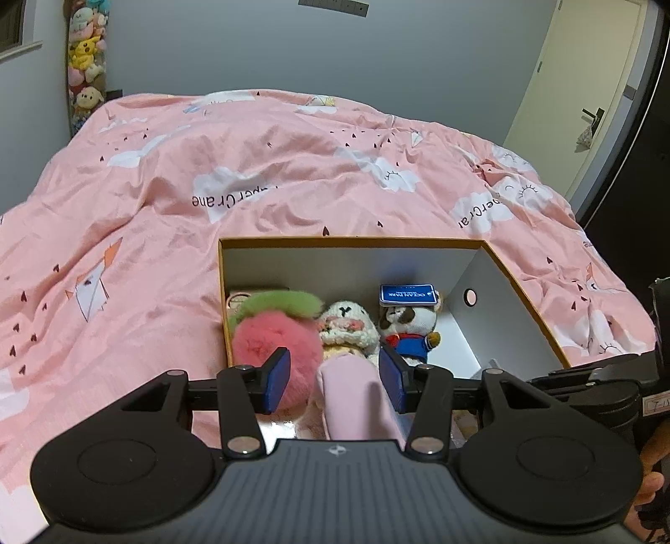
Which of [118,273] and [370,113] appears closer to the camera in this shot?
[118,273]

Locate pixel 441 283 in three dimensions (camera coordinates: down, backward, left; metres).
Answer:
(0.007, -0.384, -0.133)

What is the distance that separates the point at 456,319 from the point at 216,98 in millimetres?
954

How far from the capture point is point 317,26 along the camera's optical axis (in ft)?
4.727

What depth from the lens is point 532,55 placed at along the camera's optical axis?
162.6 cm

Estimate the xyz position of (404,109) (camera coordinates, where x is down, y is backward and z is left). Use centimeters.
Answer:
(-121.7, -196.2, -48.7)

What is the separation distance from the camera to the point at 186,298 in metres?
0.297

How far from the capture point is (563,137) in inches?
64.06

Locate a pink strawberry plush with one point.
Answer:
(272, 339)

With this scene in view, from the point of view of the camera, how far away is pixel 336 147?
2.129 feet

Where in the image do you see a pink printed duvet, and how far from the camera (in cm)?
[251, 168], 51.3 cm

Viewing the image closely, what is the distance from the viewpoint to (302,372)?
0.209m

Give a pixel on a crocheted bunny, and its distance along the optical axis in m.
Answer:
[348,324], 0.260 m

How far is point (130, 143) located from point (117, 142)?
0.062 m

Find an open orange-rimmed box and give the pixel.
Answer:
[501, 307]

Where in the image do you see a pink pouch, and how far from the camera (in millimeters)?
(356, 398), 168 millimeters

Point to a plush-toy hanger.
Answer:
(86, 63)

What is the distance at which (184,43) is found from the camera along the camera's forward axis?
1.317 meters

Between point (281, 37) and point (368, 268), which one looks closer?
point (368, 268)

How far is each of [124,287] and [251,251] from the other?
199 mm

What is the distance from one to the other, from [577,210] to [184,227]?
227.6 centimetres

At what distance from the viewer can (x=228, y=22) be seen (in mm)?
1301

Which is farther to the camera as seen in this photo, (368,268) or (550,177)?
(550,177)
